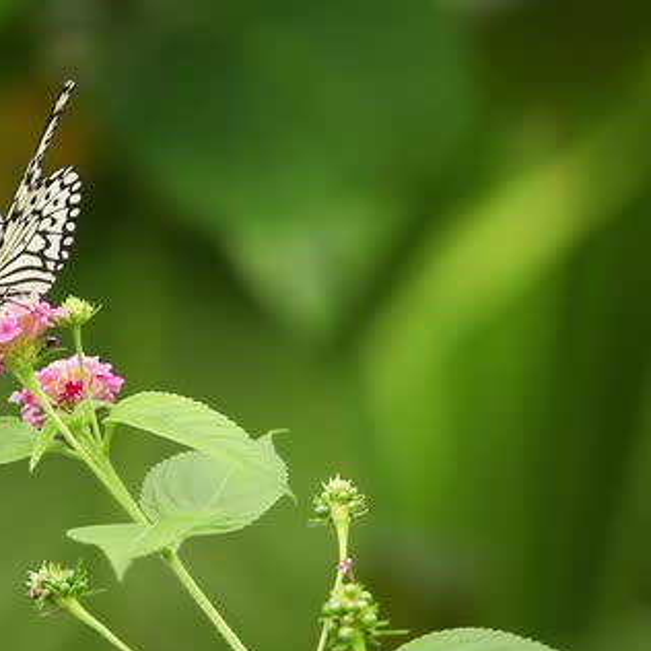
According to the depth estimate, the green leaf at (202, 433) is sixty-eight centimetres from the camera.
